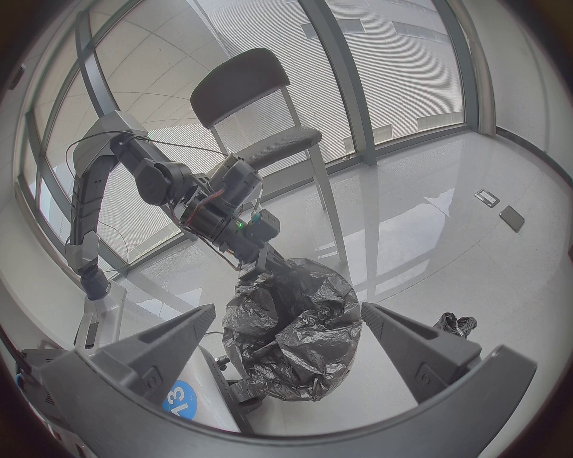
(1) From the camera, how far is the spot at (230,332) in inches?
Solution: 10.2 in
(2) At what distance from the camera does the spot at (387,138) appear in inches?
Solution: 37.8 in
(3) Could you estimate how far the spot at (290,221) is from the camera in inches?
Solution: 33.3 in
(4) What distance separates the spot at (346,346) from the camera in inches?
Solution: 6.9 in
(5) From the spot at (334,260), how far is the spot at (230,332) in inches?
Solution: 17.0 in
